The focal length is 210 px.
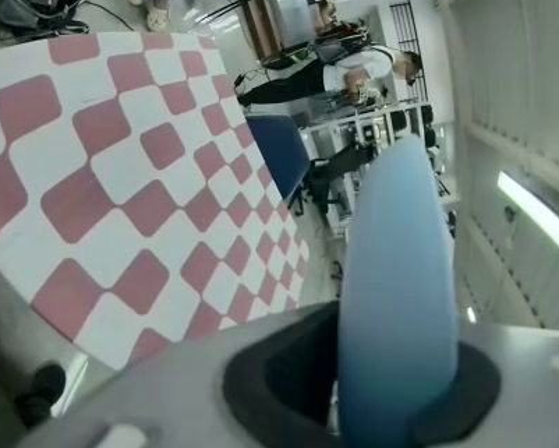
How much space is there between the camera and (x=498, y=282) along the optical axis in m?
2.214

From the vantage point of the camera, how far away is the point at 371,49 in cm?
116.5

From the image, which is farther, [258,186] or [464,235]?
[464,235]

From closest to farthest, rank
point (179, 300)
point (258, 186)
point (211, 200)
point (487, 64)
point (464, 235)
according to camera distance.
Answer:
point (179, 300)
point (211, 200)
point (258, 186)
point (487, 64)
point (464, 235)

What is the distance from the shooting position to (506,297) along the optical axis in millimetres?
2012

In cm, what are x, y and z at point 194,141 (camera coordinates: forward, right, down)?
(44.7, -19.0, -17.1)

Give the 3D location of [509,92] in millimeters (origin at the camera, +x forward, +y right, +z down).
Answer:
(1192, 2558, -1539)

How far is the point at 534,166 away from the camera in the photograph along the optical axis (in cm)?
100.4

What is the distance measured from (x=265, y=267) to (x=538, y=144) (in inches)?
109.27

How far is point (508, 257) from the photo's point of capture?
2007 mm

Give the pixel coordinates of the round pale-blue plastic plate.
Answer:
[400,293]

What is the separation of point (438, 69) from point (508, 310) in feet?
25.227

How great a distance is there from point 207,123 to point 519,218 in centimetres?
345.9

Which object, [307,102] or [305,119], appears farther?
[307,102]

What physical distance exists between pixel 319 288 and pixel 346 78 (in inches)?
103.49

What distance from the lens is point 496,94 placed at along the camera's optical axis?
4.687ft

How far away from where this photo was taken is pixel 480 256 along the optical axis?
9.338 ft

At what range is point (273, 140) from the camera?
2.894 feet
